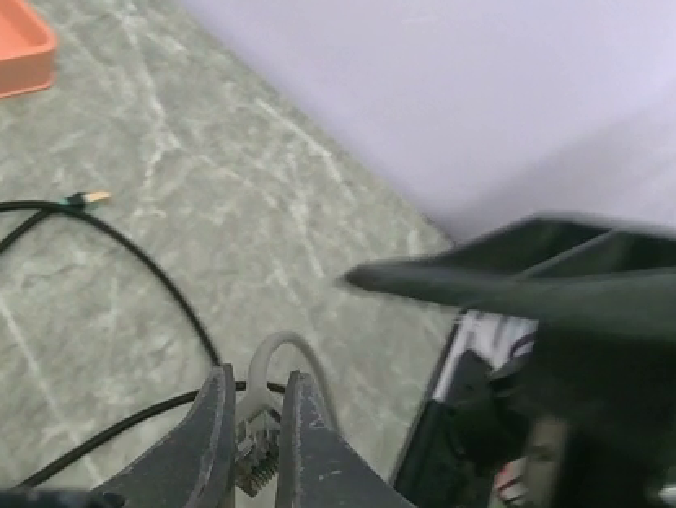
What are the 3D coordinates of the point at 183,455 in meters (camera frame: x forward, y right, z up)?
(0.090, -0.023, -0.029)

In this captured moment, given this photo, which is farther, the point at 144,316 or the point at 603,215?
the point at 603,215

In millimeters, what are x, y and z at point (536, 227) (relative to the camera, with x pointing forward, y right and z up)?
(190, 57, 7)

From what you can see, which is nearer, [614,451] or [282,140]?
[614,451]

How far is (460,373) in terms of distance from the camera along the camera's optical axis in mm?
602

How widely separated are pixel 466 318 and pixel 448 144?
20.4 cm

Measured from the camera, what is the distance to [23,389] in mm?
381

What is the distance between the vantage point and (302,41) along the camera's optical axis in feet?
2.424

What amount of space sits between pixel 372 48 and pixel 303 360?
0.370 meters

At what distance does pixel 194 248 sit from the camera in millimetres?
527

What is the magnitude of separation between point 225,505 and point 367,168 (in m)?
0.682

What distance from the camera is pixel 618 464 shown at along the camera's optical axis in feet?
0.603

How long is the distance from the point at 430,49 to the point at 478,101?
0.244ft

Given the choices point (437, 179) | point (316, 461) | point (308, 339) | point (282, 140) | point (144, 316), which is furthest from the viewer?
point (437, 179)

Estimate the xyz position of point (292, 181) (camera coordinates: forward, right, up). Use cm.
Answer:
(65.0, -4.7, 7.2)

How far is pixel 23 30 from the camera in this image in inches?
20.79

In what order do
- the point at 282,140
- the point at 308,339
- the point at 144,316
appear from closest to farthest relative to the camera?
the point at 144,316
the point at 308,339
the point at 282,140

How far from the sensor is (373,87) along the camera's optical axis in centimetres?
73.8

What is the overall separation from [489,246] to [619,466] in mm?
75

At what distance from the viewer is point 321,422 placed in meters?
0.107

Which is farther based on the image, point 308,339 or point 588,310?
point 308,339

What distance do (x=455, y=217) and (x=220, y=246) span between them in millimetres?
346

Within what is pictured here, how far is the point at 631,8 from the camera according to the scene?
0.612m
